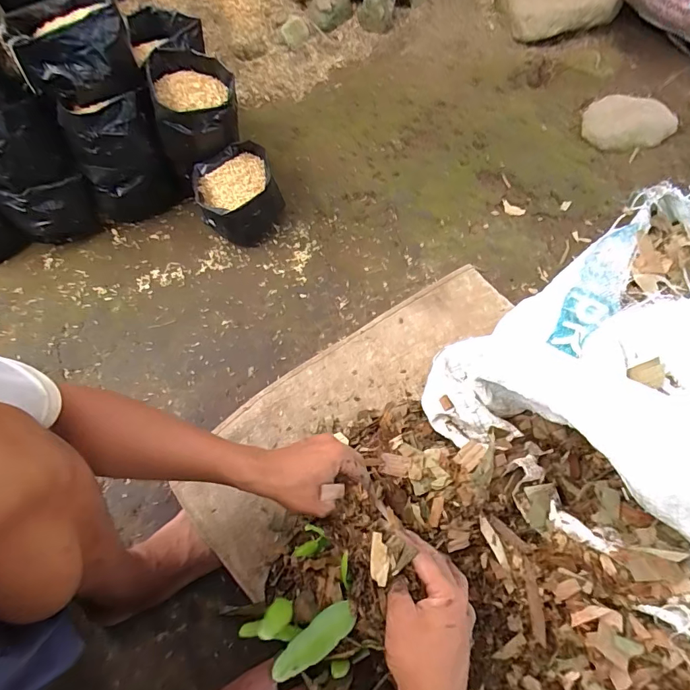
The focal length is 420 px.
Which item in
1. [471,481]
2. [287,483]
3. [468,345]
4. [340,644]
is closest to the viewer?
[340,644]

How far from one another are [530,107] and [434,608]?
105.3 cm

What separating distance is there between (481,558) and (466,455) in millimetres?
124

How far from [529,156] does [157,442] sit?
0.907 metres

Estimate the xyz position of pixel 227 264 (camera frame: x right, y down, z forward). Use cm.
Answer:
(-22.6, -15.5, 80.6)

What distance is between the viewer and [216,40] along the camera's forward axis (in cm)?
110.3

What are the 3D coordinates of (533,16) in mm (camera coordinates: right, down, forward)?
(464, -808, 1044)

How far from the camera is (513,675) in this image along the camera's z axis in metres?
0.473

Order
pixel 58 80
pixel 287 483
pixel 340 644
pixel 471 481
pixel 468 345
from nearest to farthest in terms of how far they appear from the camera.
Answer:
pixel 340 644 < pixel 287 483 < pixel 471 481 < pixel 468 345 < pixel 58 80

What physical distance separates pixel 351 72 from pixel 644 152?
2.316 feet

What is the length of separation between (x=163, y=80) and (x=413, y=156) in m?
0.513

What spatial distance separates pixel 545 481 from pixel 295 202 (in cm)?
68.4

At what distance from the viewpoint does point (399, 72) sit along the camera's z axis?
1048 mm

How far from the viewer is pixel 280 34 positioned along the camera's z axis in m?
1.077

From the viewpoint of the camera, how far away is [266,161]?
0.788m

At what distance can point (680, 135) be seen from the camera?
0.966 m

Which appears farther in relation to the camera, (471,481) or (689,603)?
(471,481)

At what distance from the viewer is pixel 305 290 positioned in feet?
2.509

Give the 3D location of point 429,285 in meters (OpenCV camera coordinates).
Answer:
(0.153, -0.107, 0.766)

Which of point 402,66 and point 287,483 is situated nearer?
point 287,483

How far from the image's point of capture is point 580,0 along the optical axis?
1024 mm

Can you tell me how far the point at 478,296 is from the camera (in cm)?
75.2
